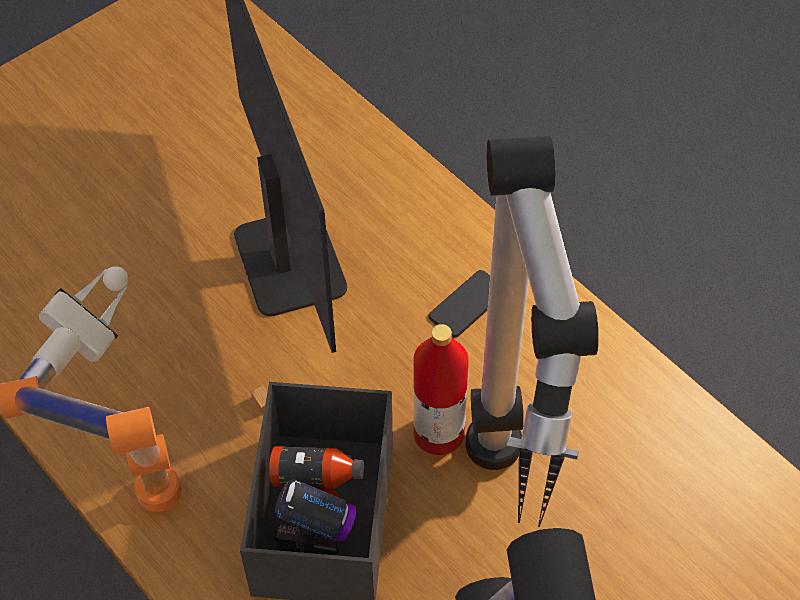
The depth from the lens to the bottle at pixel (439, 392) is 224 centimetres.
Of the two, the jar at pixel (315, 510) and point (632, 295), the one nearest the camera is the jar at pixel (315, 510).
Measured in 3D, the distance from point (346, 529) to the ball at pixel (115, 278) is 63 centimetres.
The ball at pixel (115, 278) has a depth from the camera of 244 centimetres.
